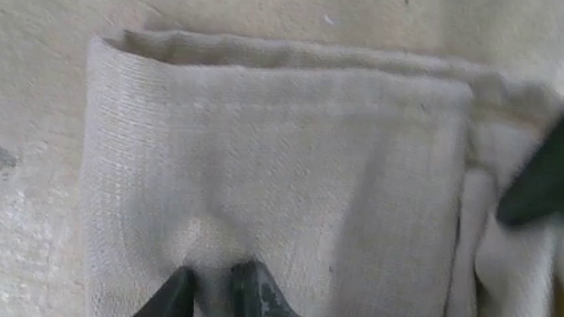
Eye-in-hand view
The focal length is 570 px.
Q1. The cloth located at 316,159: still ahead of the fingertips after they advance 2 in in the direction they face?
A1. Nope.

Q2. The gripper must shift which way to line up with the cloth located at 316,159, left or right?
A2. right

